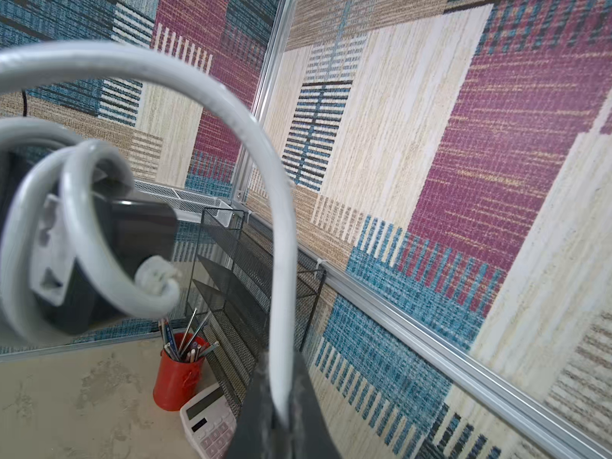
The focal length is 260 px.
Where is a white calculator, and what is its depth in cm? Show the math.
Pixel: (208, 419)
Edge pixels: (186, 435), (232, 414)
Apparent size = sqrt((232 - 186)^2 + (435 - 414)^2) = 51 px
Real size ≈ 9.7 cm
Depth = focal length * real size / apparent size = 260 * 9.7 / 51 = 49.5 cm
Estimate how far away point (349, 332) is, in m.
0.49
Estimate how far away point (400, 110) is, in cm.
42.9
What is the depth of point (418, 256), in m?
0.40
